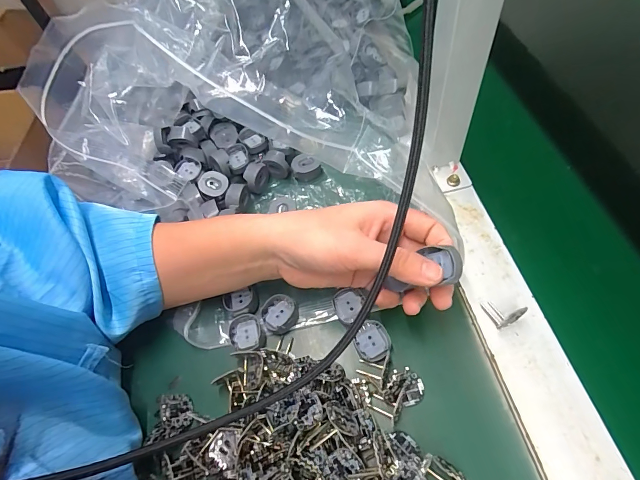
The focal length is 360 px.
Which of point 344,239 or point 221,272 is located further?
point 221,272

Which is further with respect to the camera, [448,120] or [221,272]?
[448,120]

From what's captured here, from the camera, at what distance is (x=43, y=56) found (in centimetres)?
29.1

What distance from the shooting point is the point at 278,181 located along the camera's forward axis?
1.191 ft

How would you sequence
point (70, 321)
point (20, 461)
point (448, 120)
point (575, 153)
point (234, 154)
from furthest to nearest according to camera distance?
point (575, 153) > point (234, 154) > point (448, 120) > point (70, 321) > point (20, 461)

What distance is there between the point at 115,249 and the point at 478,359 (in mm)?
271

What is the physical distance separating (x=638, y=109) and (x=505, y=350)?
51.0 cm

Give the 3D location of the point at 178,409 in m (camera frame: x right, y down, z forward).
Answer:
(-0.100, 0.120, 0.258)

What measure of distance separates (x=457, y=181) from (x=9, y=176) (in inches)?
13.75

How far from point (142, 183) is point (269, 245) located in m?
0.16

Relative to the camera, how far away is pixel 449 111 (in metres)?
0.29

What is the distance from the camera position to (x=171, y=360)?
0.28 metres

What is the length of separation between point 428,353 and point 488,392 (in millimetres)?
44

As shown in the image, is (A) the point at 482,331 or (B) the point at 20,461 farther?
(A) the point at 482,331

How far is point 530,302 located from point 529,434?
0.296ft

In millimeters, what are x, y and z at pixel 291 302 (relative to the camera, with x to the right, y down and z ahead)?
(-22, 50, 287)

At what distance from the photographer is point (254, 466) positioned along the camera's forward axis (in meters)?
0.23

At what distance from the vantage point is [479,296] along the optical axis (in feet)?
0.90

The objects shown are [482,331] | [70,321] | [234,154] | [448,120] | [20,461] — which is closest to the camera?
[20,461]

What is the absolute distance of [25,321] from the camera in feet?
0.67

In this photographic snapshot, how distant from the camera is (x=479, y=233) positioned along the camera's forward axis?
0.995 ft

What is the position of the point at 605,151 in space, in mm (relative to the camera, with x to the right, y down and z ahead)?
(433, -134, 543)

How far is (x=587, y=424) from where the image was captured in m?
0.23
